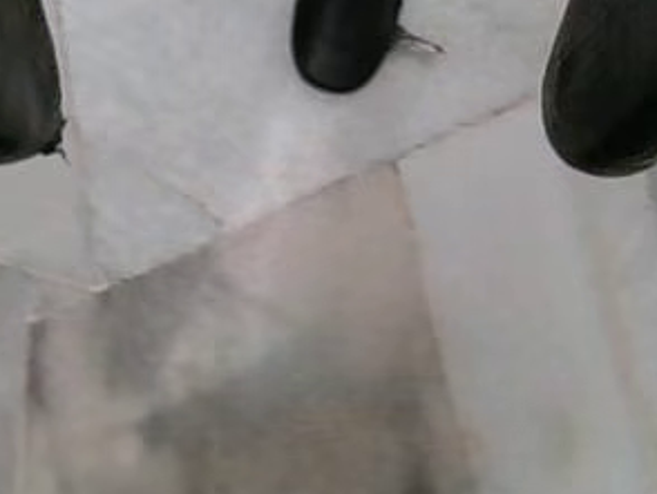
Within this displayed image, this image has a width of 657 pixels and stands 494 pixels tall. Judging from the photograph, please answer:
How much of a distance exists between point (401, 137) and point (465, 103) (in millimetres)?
51

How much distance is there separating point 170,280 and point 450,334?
0.20m

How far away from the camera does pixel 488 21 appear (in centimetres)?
63.3

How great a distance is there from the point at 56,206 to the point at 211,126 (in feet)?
0.42

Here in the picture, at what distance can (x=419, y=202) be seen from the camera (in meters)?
0.64

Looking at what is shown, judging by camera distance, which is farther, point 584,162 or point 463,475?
point 463,475

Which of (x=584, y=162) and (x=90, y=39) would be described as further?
(x=90, y=39)

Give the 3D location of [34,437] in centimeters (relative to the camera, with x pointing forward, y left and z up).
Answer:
(65.6, 21.6, -13.9)

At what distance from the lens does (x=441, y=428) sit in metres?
0.65

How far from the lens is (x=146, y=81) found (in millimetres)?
639

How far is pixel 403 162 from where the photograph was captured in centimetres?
63.8

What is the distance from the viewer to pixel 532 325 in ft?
2.10

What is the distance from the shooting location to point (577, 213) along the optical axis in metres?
0.64

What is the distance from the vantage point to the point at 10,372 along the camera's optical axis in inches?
25.76

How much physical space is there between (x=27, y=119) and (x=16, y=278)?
594mm

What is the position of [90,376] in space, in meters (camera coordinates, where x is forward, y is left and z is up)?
(0.652, 0.174, -0.094)

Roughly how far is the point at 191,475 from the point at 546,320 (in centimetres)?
27.6

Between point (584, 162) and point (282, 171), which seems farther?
point (282, 171)

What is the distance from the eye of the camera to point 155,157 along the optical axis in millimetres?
642

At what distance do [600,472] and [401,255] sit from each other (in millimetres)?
205

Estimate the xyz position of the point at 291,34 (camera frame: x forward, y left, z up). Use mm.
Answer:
(632, 26, 151)
